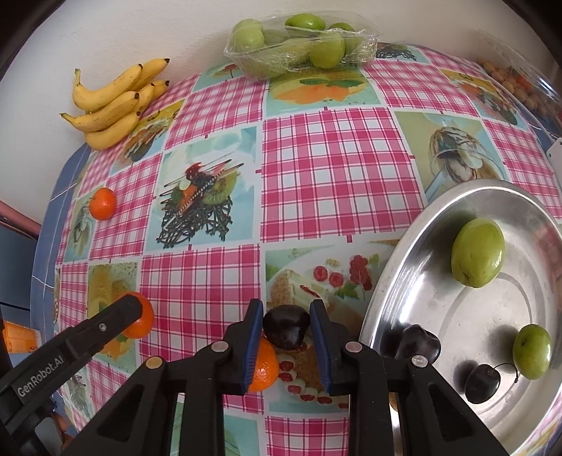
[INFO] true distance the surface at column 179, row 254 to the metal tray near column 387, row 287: 15.5 centimetres.
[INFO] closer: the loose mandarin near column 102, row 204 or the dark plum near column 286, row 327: The dark plum.
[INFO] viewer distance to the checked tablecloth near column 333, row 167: 16.2 centimetres.
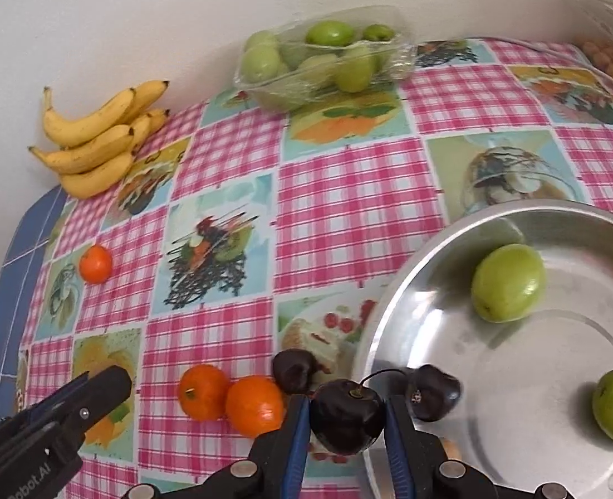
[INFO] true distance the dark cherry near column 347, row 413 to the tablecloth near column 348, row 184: 19.1 centimetres.
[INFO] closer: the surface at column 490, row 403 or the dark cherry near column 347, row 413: The dark cherry near column 347, row 413.
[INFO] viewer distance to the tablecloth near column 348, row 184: 26.3 centimetres.
